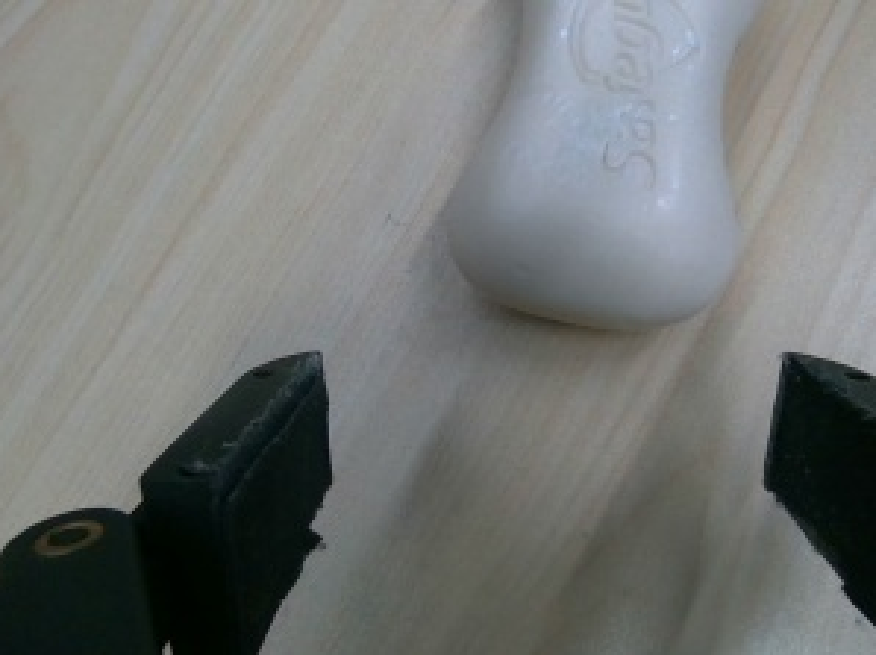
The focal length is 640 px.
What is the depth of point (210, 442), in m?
0.071
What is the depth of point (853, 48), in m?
0.138
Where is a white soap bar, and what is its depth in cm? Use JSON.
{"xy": [586, 212], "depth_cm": 10.4}
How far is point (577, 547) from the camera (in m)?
0.123
